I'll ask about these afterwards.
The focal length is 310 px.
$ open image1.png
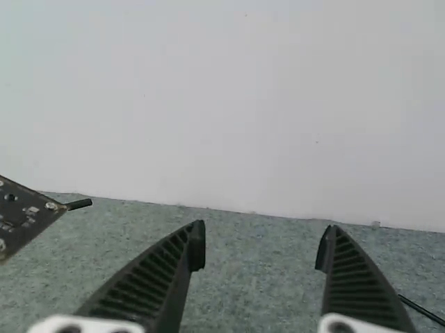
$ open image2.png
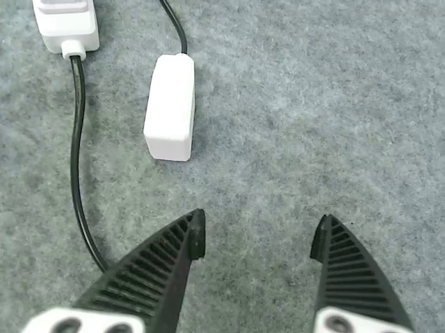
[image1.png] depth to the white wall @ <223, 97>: 460 millimeters.
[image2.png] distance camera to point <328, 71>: 222 millimeters.
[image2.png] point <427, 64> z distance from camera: 247 millimeters.
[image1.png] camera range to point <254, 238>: 454 millimeters.
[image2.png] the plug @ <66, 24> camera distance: 169 millimeters.
